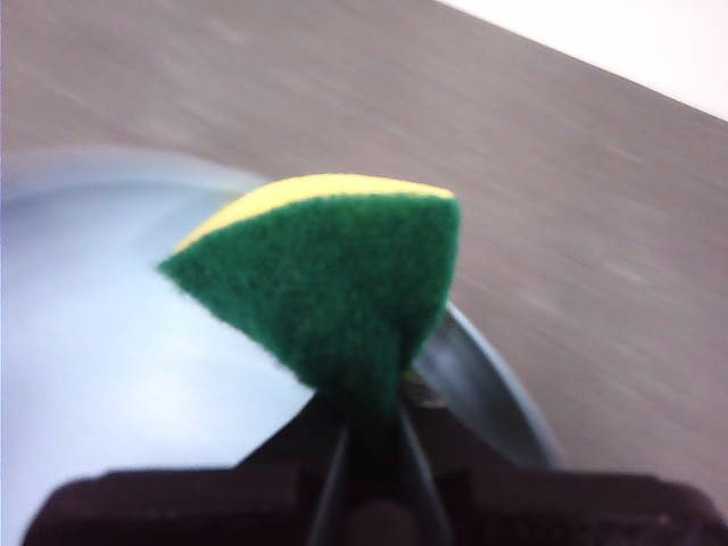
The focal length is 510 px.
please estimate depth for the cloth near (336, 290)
about 9.2 centimetres

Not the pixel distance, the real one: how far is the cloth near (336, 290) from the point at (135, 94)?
about 42.9 centimetres

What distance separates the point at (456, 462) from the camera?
about 8.1 centimetres

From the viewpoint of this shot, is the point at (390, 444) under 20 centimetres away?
yes

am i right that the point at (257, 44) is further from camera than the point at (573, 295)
yes

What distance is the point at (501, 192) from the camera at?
about 45.3 centimetres

